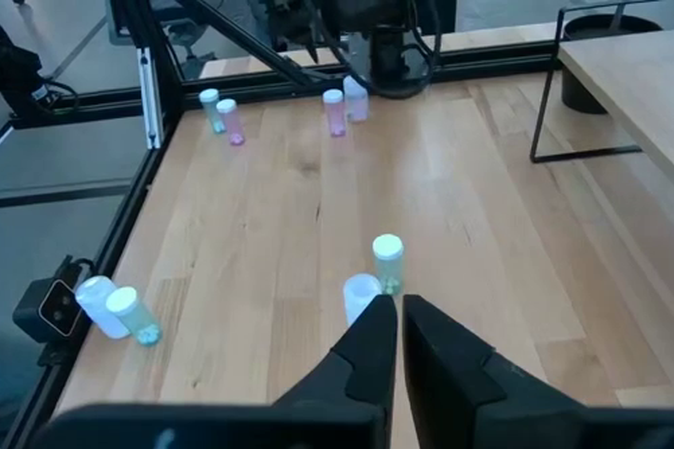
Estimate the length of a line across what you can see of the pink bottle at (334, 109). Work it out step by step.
Real span ≈ 6.4 cm
Edges: (332, 89), (338, 135)
Span in pixels = √((338 - 332)² + (135 - 89)²) = 46 px
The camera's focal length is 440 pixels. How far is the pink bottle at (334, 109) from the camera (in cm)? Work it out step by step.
Distance = focal length · real span / span in pixels = 440 · 6.4 / 46 = 61.2 cm
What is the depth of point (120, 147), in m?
2.196
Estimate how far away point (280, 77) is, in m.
0.758
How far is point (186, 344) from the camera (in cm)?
41.3
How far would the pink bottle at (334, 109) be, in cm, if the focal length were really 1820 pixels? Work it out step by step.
Distance = focal length · real span / span in pixels = 1820 · 6.4 / 46 = 253.2 cm
